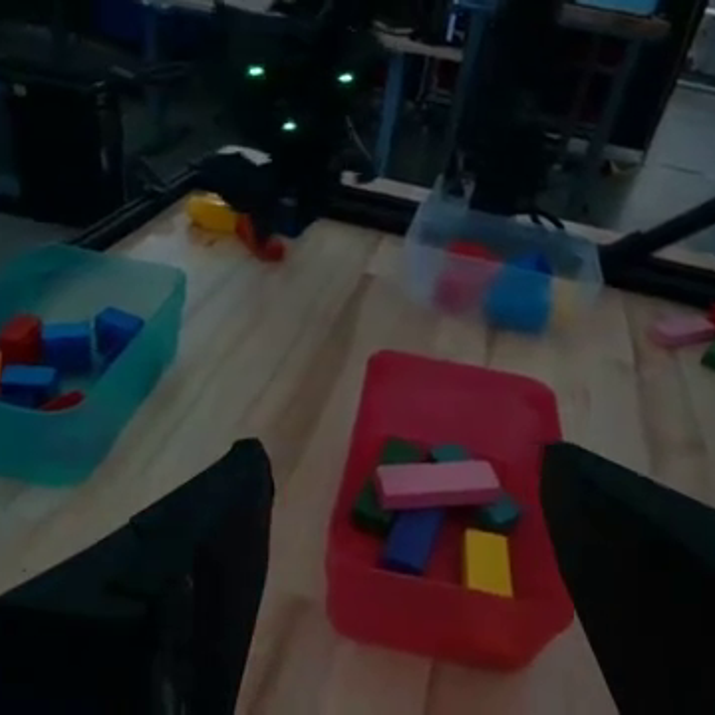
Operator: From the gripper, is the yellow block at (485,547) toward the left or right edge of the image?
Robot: right
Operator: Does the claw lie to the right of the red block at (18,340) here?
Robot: yes
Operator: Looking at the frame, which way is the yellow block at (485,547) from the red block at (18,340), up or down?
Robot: down
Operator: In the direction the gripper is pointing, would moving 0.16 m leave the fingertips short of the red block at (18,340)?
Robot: yes
